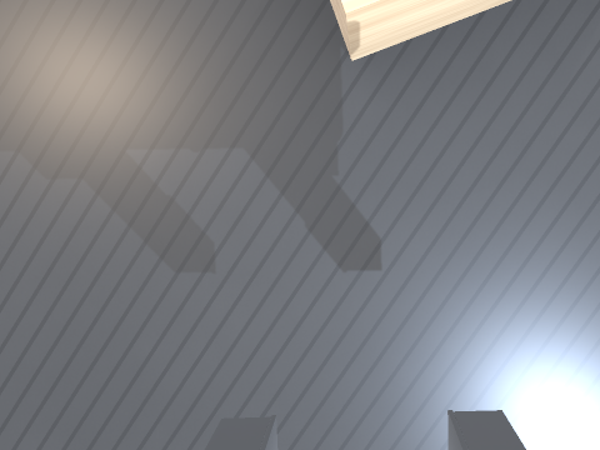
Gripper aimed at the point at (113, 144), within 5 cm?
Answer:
No.
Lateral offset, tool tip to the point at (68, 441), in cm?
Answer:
11.5 cm left.
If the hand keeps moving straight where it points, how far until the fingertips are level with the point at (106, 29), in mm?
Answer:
64 mm.
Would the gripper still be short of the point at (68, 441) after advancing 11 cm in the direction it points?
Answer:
No.
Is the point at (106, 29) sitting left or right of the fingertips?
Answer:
Left.
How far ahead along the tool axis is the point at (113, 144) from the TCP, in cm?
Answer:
6.4 cm.
